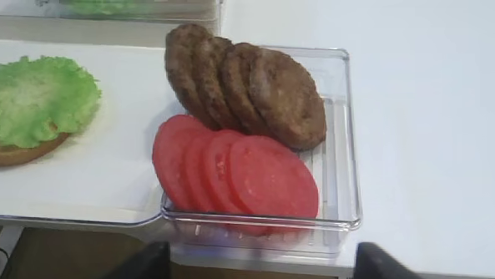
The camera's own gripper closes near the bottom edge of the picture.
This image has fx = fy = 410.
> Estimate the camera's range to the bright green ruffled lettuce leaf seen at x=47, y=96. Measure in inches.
14.6 inches from the camera.
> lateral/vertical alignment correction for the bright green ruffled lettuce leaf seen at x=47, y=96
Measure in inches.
Translate 7.6 inches to the left and 0.3 inches up.
